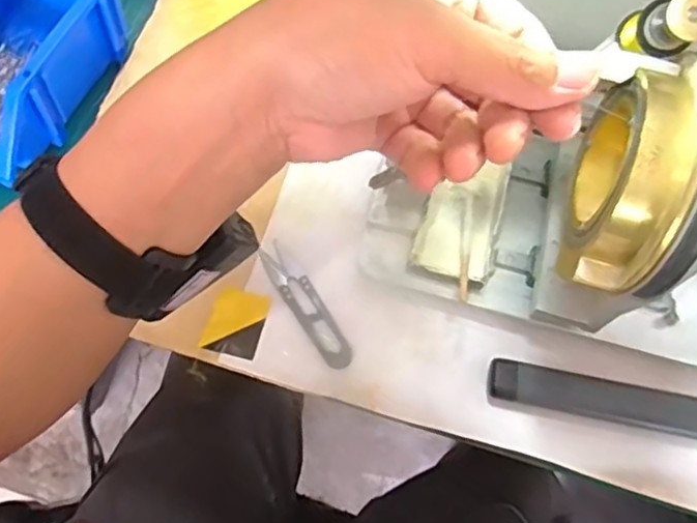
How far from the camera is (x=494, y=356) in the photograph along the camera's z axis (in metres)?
0.445

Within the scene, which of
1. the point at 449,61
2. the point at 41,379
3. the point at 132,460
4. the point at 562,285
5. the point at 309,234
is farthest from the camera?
the point at 132,460

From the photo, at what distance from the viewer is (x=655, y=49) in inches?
12.85

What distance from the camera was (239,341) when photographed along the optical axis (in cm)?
43.7

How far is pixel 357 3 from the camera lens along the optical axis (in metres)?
0.211

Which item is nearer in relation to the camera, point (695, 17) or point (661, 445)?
point (695, 17)

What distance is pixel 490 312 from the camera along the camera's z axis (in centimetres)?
45.7

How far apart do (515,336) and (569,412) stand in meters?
0.060

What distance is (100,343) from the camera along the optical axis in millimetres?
286

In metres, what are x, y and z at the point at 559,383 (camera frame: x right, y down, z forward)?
(0.139, 0.081, 0.440)

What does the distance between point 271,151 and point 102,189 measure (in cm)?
6.6

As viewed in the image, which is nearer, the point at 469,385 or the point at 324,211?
the point at 469,385

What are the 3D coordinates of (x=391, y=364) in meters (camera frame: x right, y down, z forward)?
(0.028, 0.069, 0.439)

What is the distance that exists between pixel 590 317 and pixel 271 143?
0.259m

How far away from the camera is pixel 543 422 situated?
431 mm

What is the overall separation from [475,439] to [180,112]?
0.287 m

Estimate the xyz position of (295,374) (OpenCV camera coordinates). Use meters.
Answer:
(-0.036, 0.075, 0.432)

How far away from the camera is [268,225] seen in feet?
1.551

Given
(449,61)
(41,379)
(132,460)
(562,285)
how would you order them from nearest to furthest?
(449,61)
(41,379)
(562,285)
(132,460)

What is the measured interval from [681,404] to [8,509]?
0.501 m

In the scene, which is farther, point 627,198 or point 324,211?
point 324,211

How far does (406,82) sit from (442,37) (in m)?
0.018

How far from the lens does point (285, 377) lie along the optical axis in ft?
1.417
